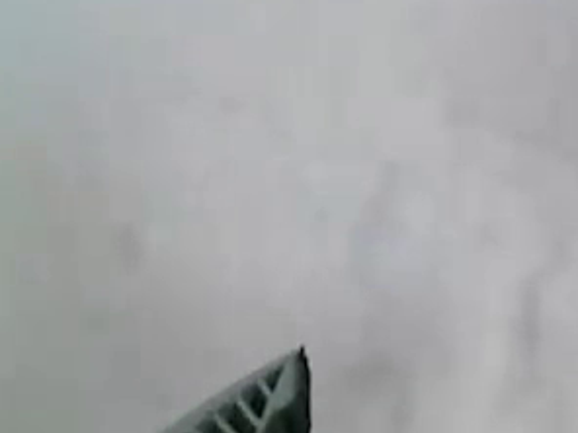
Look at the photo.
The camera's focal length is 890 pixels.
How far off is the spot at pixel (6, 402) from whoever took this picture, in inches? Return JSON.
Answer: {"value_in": 7.2}
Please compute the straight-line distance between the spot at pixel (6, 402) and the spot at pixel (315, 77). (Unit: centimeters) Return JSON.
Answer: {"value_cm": 9.2}
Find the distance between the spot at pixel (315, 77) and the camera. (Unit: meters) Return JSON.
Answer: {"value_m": 0.190}
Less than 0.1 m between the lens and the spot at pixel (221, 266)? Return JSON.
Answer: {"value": false}
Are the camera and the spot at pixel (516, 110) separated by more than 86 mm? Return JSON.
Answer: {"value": true}
